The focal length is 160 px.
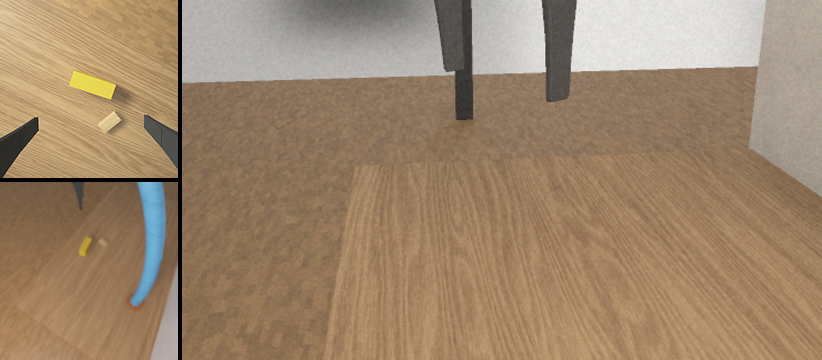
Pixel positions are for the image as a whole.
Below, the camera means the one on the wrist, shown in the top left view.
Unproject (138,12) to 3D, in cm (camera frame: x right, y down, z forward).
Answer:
(33.1, -51.3, 102.3)

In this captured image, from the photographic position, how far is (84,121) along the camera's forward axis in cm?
49.6

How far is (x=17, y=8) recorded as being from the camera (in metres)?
0.444

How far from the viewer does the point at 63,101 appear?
0.486m

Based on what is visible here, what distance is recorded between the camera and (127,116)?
0.489 meters

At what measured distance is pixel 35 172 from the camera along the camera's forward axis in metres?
0.531

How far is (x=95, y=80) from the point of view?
1.386ft

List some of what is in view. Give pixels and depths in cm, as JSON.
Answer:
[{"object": "block", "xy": [92, 84], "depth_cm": 42.5}]

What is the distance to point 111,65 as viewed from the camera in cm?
46.3

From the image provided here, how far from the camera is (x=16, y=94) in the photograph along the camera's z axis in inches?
19.16

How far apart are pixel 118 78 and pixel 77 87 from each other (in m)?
0.131

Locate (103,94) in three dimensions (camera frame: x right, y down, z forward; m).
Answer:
(0.040, 0.016, 0.429)
